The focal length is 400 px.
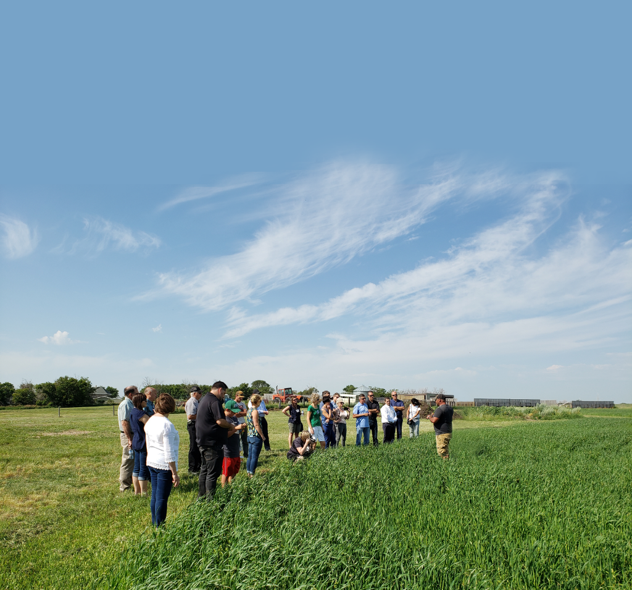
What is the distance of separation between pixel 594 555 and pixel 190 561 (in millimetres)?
4159

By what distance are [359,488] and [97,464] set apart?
8.22m

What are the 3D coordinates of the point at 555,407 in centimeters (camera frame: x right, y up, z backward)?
(2346, -1102, -3903)

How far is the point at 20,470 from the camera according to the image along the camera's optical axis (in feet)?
33.6

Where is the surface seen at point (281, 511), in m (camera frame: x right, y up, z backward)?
(-0.49, -3.03, -5.58)

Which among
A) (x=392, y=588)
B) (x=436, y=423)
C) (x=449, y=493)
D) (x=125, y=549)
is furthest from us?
(x=436, y=423)

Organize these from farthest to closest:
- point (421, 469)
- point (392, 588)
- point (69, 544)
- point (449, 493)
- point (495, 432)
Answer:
point (495, 432), point (421, 469), point (449, 493), point (69, 544), point (392, 588)

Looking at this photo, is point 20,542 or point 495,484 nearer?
point 20,542

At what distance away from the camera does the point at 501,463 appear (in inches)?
350

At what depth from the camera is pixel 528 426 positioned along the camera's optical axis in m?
22.5

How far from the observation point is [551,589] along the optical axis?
12.0 feet

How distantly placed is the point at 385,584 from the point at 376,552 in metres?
0.66

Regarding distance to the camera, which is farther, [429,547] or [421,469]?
[421,469]

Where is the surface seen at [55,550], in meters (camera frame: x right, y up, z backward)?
(-3.30, -3.22, -5.04)

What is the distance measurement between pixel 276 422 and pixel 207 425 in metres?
23.1

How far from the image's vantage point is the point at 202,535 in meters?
4.85

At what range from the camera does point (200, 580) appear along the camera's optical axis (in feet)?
11.6

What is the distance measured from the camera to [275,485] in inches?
260

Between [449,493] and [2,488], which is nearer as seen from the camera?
[449,493]

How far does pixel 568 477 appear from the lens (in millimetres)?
7598

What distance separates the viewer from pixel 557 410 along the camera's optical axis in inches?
1497

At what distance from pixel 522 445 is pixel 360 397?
218 inches

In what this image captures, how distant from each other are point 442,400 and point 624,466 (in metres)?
4.25
